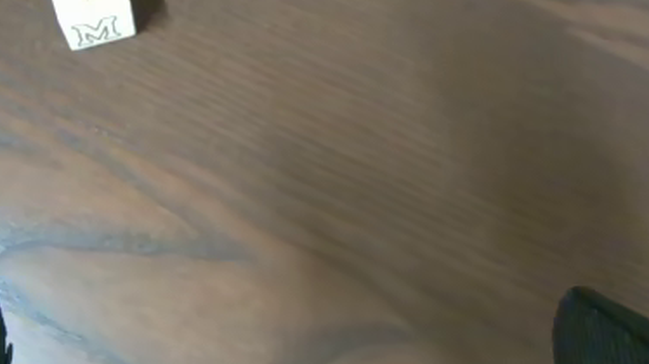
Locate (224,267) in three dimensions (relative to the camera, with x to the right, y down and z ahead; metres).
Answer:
(-0.043, 0.036, 0.243)

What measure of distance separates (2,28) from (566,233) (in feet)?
0.925

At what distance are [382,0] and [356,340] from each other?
0.546ft

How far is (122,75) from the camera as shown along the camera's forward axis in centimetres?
24.8

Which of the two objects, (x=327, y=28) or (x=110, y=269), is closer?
(x=110, y=269)

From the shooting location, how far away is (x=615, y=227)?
291 millimetres

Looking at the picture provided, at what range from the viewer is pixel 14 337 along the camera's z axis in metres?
0.218

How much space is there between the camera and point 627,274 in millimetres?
288

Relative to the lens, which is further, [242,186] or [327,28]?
[327,28]

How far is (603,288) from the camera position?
28.3 centimetres

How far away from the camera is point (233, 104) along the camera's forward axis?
0.846 ft

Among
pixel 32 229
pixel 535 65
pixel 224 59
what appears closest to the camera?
pixel 32 229

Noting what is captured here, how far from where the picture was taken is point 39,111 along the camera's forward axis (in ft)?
0.774

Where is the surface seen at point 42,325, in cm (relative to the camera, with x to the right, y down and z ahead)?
(-11.3, 5.8, 22.2)

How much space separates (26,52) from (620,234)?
295 mm

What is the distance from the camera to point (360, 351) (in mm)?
250

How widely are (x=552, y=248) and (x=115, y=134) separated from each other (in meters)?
0.210

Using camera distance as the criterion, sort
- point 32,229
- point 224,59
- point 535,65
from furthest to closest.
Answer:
point 535,65
point 224,59
point 32,229

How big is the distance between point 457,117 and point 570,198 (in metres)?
0.068

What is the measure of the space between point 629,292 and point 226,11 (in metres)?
0.235

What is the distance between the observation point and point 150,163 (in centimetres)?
24.4

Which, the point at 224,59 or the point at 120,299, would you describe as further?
the point at 224,59

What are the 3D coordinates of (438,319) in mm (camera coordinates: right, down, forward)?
(49, 60, 261)
